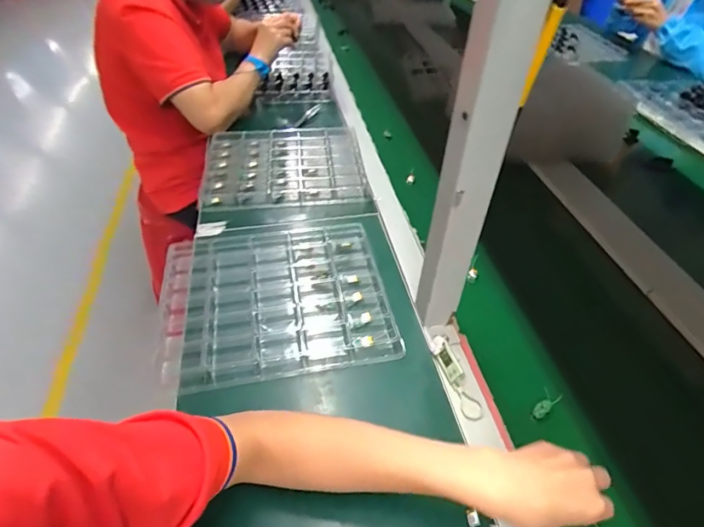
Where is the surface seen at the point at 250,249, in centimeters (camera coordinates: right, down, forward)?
(-15.2, -2.1, 65.1)

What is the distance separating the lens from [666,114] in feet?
3.266

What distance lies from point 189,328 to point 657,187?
0.933 m

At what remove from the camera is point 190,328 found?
54.8 centimetres

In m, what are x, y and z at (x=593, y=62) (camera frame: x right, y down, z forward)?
(0.705, -0.587, 1.262)

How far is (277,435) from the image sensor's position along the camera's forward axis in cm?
38.3

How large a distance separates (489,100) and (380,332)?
0.997 feet

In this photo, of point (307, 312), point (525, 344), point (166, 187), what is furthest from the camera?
point (166, 187)

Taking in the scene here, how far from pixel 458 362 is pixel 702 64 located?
1249mm

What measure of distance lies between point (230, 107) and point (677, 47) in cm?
124.6

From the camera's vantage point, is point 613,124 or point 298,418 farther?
point 613,124

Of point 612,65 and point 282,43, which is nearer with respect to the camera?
point 282,43

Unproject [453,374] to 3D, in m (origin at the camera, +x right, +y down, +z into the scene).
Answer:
(0.117, 0.129, 0.501)

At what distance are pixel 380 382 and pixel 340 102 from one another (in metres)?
0.678

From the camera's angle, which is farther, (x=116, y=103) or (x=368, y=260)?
(x=116, y=103)

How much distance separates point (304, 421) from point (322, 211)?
418 mm

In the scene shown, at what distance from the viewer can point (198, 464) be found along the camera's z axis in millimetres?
310

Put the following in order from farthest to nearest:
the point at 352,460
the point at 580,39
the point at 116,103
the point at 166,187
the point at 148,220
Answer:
the point at 580,39
the point at 148,220
the point at 166,187
the point at 116,103
the point at 352,460

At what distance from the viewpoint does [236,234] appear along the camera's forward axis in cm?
67.4

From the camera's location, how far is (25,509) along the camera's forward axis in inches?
8.31

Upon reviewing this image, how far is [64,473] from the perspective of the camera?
23.4cm

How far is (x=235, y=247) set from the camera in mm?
652

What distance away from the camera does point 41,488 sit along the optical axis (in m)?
0.222
